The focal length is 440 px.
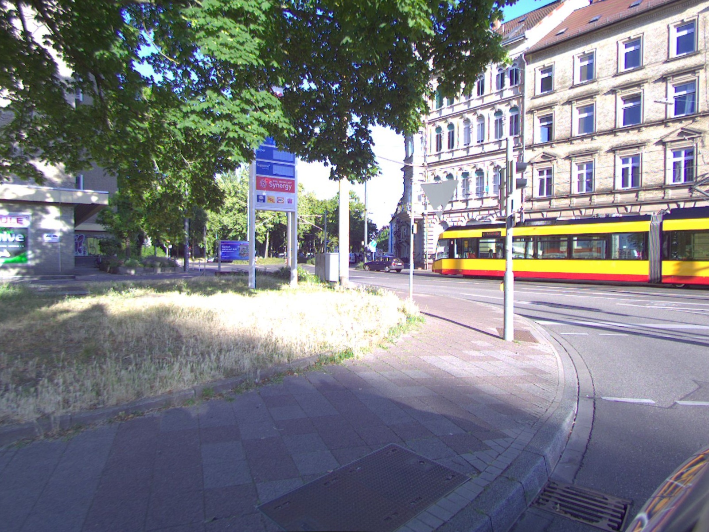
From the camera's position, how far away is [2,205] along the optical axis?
19163 millimetres

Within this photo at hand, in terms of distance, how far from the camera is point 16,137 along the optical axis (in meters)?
9.10

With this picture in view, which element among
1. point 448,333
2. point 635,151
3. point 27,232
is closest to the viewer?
point 448,333

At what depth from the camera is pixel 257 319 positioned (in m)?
7.35

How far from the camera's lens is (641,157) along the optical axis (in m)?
28.8

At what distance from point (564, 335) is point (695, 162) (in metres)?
25.3

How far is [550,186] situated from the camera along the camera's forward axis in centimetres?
3285

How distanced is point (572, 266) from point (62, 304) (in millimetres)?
22651

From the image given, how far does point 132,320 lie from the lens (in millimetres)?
6965

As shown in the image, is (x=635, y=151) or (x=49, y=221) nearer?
(x=49, y=221)

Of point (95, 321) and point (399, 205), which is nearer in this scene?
point (95, 321)

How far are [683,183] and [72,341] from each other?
104ft

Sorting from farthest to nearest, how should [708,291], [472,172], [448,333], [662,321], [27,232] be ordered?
1. [472,172]
2. [27,232]
3. [708,291]
4. [662,321]
5. [448,333]

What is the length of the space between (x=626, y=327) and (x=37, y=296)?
44.1ft

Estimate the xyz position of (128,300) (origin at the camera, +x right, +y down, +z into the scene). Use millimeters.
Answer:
(-5031, 743, 9482)

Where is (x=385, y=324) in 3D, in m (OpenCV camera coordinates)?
(0.52, 0.96, 7.62)

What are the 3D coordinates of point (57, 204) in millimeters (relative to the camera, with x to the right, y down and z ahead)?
(-14399, -2878, 20453)

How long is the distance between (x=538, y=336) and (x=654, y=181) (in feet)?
82.3

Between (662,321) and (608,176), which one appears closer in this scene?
(662,321)

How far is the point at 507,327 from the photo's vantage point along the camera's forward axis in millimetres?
8004

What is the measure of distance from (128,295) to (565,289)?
52.6 ft

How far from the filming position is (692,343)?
779 cm

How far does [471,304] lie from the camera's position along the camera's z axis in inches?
498
